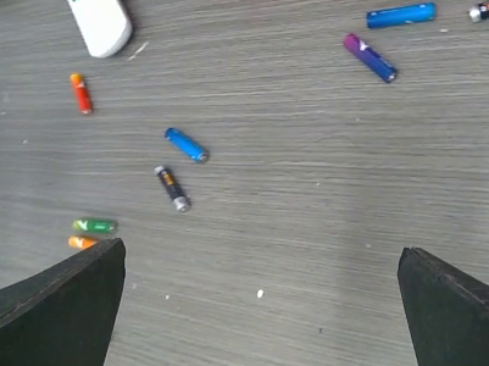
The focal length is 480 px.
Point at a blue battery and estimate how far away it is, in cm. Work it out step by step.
Pixel: (411, 14)
Opposite edges: (367, 20), (436, 10)
Span in pixels = √((436 − 367)² + (20 − 10)²) = 70 px
Actual span ≈ 4.2 cm
Depth = focal length × actual span ÷ span in pixels = 480 × 4.2 ÷ 70 = 28.8 cm
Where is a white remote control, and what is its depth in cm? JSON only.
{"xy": [94, 4], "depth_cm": 42.1}
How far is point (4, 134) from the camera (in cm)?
49.2
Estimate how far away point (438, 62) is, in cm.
29.0
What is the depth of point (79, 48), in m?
0.456
